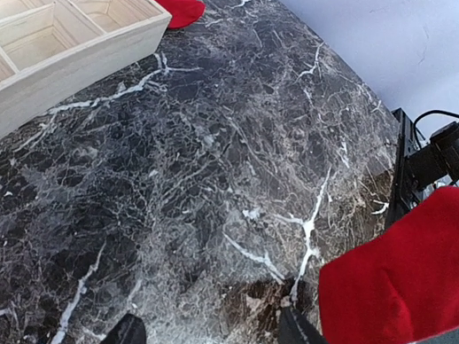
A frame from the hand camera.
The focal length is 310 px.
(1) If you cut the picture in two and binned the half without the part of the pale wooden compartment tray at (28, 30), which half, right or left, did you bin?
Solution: right
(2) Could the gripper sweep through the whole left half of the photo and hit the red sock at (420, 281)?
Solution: no
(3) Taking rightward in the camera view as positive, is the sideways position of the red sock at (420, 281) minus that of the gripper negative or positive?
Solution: positive
